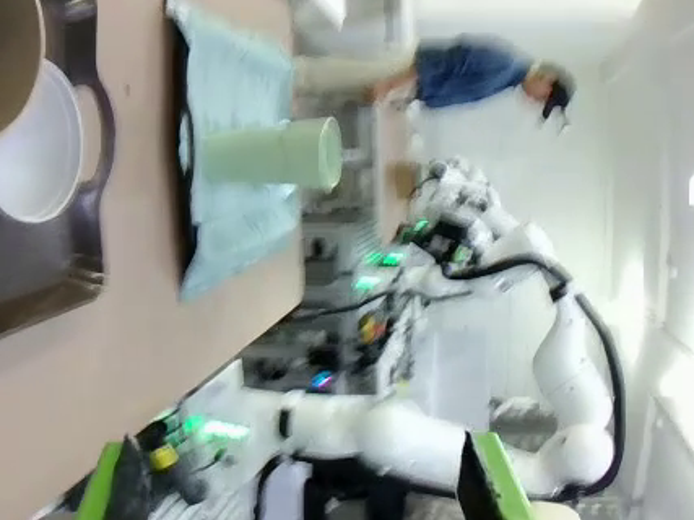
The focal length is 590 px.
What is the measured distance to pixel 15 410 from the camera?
405 mm

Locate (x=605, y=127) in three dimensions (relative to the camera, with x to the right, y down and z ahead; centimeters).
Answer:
(211.7, -109.8, 445.3)

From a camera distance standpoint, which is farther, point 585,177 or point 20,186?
point 585,177

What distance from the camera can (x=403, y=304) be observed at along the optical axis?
307.1 centimetres

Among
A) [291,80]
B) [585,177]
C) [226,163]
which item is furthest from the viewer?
[585,177]

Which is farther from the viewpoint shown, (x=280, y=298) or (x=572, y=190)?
(x=572, y=190)

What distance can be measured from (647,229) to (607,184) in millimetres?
763

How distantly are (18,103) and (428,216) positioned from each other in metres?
0.911

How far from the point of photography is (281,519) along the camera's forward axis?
129.1cm

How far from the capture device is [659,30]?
3.519 metres

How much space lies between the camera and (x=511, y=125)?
4.599 m

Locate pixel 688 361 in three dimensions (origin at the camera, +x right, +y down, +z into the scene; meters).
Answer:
(2.105, 0.611, 3.183)

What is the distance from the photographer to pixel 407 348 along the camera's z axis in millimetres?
3045

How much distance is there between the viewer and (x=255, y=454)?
39.74 inches

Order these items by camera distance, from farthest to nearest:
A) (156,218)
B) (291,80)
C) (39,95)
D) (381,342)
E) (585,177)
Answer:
(585,177) → (381,342) → (291,80) → (156,218) → (39,95)

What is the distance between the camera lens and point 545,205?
15.459ft

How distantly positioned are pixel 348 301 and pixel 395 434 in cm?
160.4

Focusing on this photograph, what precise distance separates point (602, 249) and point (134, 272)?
4.747 m

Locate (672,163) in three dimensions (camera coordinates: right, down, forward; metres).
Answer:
(2.146, -0.653, 3.465)

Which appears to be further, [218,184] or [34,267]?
[218,184]

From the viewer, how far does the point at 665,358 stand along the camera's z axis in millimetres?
3545

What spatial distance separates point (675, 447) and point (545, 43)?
310.6 centimetres

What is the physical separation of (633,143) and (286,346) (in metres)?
3.188
